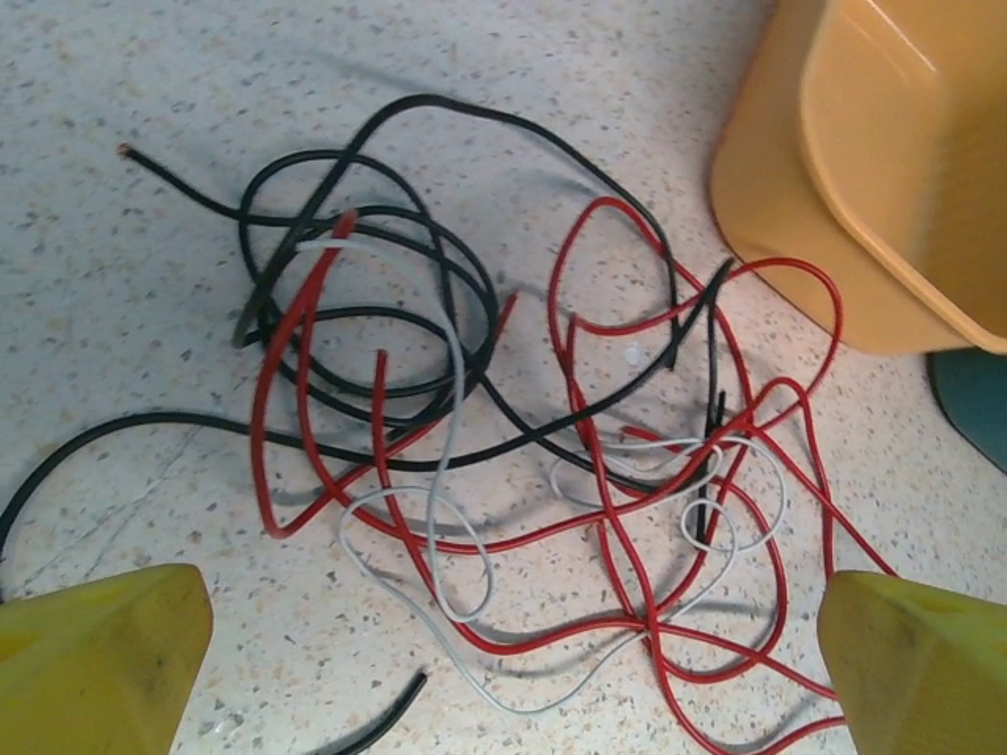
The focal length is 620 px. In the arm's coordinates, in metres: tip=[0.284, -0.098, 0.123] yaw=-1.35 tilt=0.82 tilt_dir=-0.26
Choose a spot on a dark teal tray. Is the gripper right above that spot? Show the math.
Dark teal tray: pixel (970, 378)
Spot straight below the gripper: (355, 559)
Gap right in the picture ≈ 0.297 m
Gap up in the picture ≈ 0.084 m
Picture right, in the arm's axes = (cos(yaw), sin(yaw)) = (cos(-1.35), sin(-1.35)) = (0.219, -0.976)
Picture up, in the arm's axes = (-sin(yaw), cos(yaw)) = (0.976, 0.219)
Move = gap right × picture right + gap up × picture up = 0.297 × (0.219, -0.976) + 0.084 × (0.976, 0.219) = (0.147, -0.271) m
New position = tip + move = (0.284, -0.098) + (0.147, -0.271) = (0.431, -0.369) m
Distance to move = √(0.147² + (-0.271)²) = 0.308 m
Lined up (within 0.02 m)? 0.308 ≥ 0.02, so no
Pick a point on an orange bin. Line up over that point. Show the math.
Orange bin: pixel (861, 161)
Spot straight below the gripper: (355, 559)
Gap right in the picture ≈ 0.264 m
Gap up in the picture ≈ 0.208 m
Picture right, in the arm's axes = (cos(yaw), sin(yaw)) = (cos(-1.35), sin(-1.35)) = (0.219, -0.976)
Picture up, in the arm's axes = (-sin(yaw), cos(yaw)) = (0.976, 0.219)
Move = gap right × picture right + gap up × picture up = 0.264 × (0.219, -0.976) + 0.208 × (0.976, 0.219) = (0.261, -0.212) m
New position = tip + move = (0.284, -0.098) + (0.261, -0.212) = (0.545, -0.310) m
Distance to move = √(0.261² + (-0.212)²) = 0.336 m
Already lined up (within 0.02 m)? 0.336 ≥ 0.02, so no
